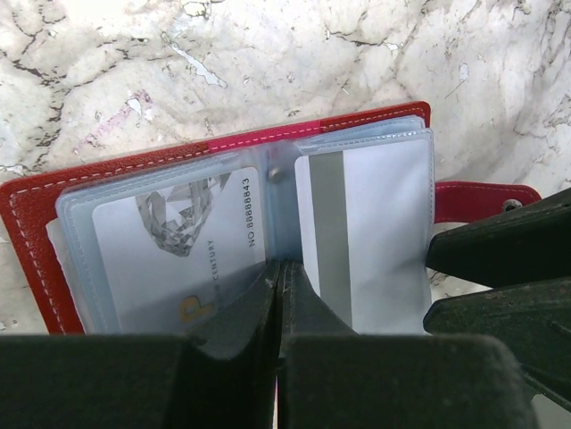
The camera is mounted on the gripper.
Q1. From this vantage point, how far off is point (43,206)? Answer in cm. Leave out the unit.
A1. 10.7

Q2. Compare point (105,191) with point (282,57): which one is closer to the camera?
A2. point (105,191)

Q3. Relative to the camera, is point (370,60) nearer than point (221,33)? (yes/no)
A3. no

Q4. In the actual world, point (282,57) is how far from point (43,206)? Answer in cm. Leave out the unit.
A4. 8.7

Q5. I need to know: is point (9,399) nearer the camera than point (296,54) is? (yes/no)
A5. yes

